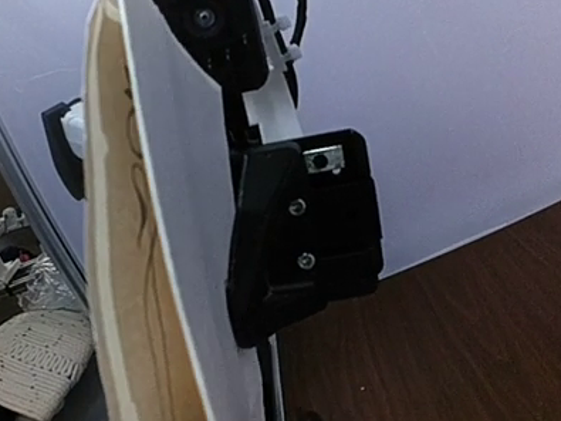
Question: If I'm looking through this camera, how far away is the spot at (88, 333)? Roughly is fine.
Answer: 79 centimeters.

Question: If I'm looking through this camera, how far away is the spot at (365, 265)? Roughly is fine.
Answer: 20 centimeters.

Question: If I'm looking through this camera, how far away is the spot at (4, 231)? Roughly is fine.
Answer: 117 centimeters.

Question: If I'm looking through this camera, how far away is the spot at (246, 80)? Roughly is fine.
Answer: 18 centimeters.

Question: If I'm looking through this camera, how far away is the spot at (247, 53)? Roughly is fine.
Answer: 17 centimeters.

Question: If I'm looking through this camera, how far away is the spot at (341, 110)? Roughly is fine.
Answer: 68 centimeters.

